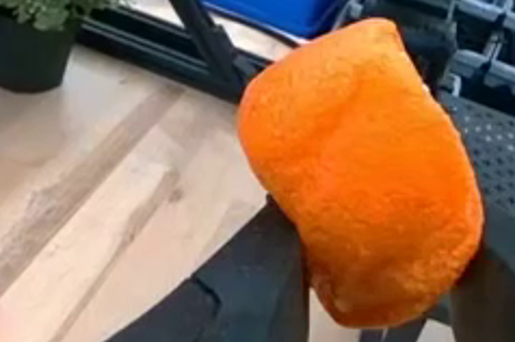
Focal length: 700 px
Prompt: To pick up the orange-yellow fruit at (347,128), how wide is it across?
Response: 0.9 inches

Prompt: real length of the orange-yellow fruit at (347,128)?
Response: 1.5 inches

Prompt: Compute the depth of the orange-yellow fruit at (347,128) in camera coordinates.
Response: 3.4 inches

